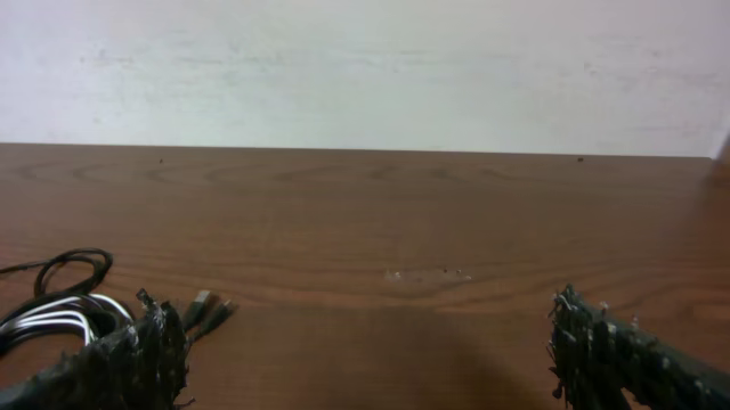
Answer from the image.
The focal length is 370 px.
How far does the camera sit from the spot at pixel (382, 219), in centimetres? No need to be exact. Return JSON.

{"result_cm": 44}

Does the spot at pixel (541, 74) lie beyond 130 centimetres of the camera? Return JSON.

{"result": false}

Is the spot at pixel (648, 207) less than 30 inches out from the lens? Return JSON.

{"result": true}

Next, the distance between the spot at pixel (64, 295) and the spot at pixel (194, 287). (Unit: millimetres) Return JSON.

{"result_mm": 107}

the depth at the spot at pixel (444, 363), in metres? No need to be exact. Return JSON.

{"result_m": 0.27}

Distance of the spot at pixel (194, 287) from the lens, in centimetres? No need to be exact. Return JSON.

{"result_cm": 34}

